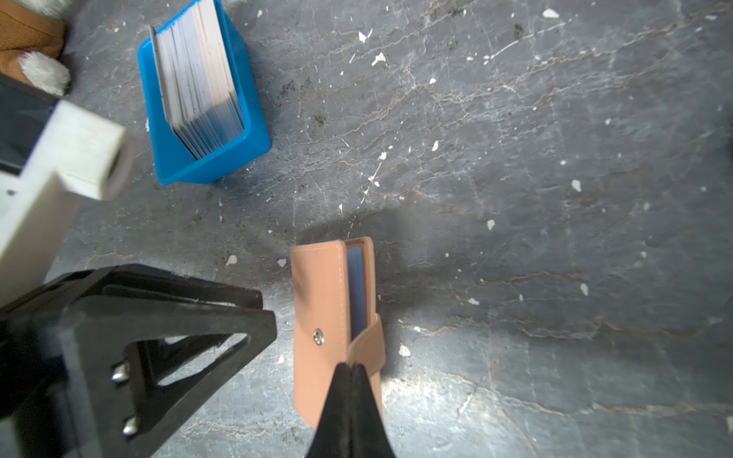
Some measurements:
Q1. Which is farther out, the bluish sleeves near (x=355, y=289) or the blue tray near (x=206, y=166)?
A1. blue tray

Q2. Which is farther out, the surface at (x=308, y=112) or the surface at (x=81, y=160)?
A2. surface at (x=308, y=112)

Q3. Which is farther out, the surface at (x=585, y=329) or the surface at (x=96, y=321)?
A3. surface at (x=585, y=329)

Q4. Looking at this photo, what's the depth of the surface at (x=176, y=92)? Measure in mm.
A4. 195

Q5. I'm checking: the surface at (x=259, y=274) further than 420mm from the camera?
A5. no

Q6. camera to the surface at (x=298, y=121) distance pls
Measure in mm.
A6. 218

